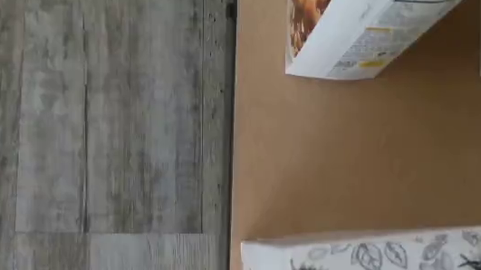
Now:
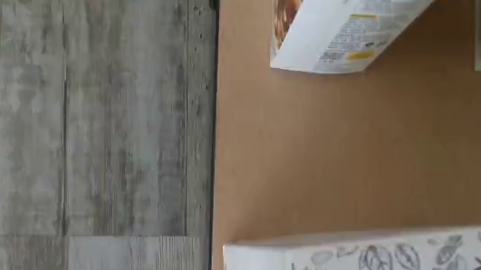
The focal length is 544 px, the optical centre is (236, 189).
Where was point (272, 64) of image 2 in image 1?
[287, 71]
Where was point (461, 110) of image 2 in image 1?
[466, 115]
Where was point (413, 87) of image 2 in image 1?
[421, 92]
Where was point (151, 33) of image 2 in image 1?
[168, 38]
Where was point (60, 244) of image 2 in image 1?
[82, 240]
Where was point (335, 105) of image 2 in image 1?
[347, 110]
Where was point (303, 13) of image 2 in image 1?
[321, 26]
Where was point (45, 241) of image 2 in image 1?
[68, 238]
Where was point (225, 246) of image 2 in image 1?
[242, 244]
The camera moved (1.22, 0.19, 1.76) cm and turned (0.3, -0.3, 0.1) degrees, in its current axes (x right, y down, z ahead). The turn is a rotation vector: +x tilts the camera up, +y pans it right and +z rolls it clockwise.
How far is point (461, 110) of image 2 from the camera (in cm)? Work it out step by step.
Same point in image 1: (466, 115)
Lens distortion: small
Corrected for the turn = (466, 115) rotated by (-0.3, 0.3, -0.1) degrees = (469, 117)
Disparity in x = 469 - 461 = 8 px, too small to triangulate
Depth ~ 33.6 cm
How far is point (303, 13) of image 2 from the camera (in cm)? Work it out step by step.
Same point in image 1: (321, 26)
Lens distortion: small
Corrected for the turn = (321, 26) rotated by (-0.3, 0.3, -0.1) degrees = (324, 29)
Disparity in x = 324 - 303 = 21 px
Pixels from centre = 324 - 236 = 88 px
Depth = (focal length * move right - pixels from centre * move ahead) / disparity = (544 * 1.22 - 88 * 1.76) / 21 = (663.68 - 154.88) / 21 = 508.8 / 21 = 24.2 cm
